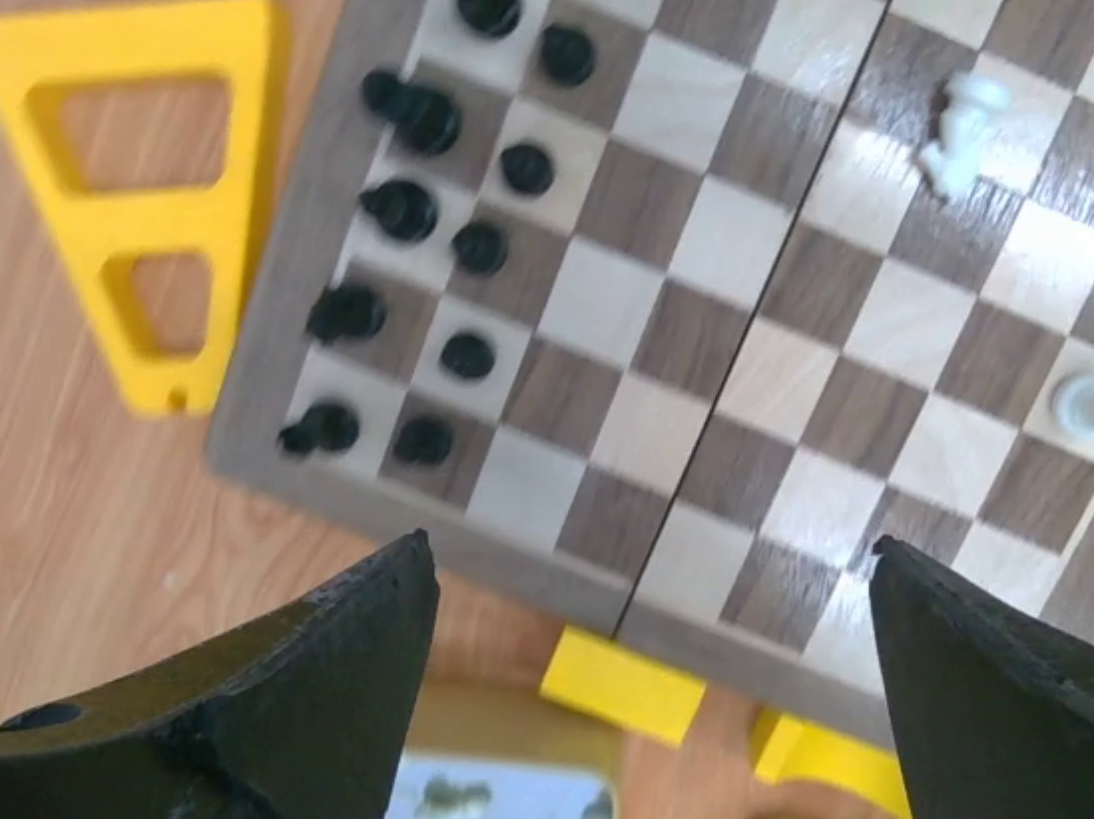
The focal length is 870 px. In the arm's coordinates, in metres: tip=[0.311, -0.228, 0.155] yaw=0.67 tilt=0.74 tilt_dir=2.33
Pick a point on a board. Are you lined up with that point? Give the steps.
Board: pixel (790, 335)
Going straight down, the gripper lands at: (684, 451)
Error right in the image ≈ 0.030 m
Error up in the image ≈ 0.035 m
Image right, in the arm's axes = (cos(yaw), sin(yaw)) = (cos(0.67), sin(0.67)) = (0.784, 0.621)
Image up, in the arm's axes = (-sin(yaw), cos(yaw)) = (-0.621, 0.784)
Move = error right × image right + error up × image up = 0.030 × (0.784, 0.621) + 0.035 × (-0.621, 0.784) = (0.002, 0.046) m
Goal = tip + move = (0.311, -0.228) + (0.002, 0.046) = (0.313, -0.182) m
Length of the move = √(0.002² + 0.046²) = 0.046 m
Lined up (within 0.02 m)? 0.046 ≥ 0.02, so no
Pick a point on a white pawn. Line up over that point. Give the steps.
White pawn: pixel (977, 94)
Going straight down, the gripper lands at: (684, 451)
Error right in the image ≈ 0.081 m
Error up in the image ≈ 0.103 m
Image right, in the arm's axes = (cos(yaw), sin(yaw)) = (cos(0.67), sin(0.67)) = (0.784, 0.621)
Image up, in the arm's axes = (-sin(yaw), cos(yaw)) = (-0.621, 0.784)
Move = error right × image right + error up × image up = 0.081 × (0.784, 0.621) + 0.103 × (-0.621, 0.784) = (0.000, 0.131) m
Goal = tip + move = (0.311, -0.228) + (0.000, 0.131) = (0.311, -0.097) m
Length of the move = √(0.000² + 0.131²) = 0.131 m
Lined up before the move (within 0.02 m)? 0.131 ≥ 0.02, so no
